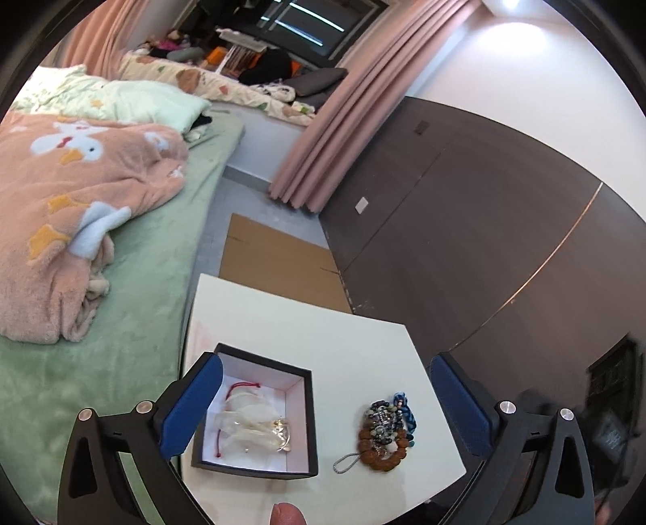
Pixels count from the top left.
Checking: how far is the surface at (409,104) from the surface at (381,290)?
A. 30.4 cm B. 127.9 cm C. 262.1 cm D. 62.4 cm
B. 127.9 cm
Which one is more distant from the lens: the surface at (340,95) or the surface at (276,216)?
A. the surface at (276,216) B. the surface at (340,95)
A. the surface at (276,216)
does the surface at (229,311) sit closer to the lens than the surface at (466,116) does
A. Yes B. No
A. Yes
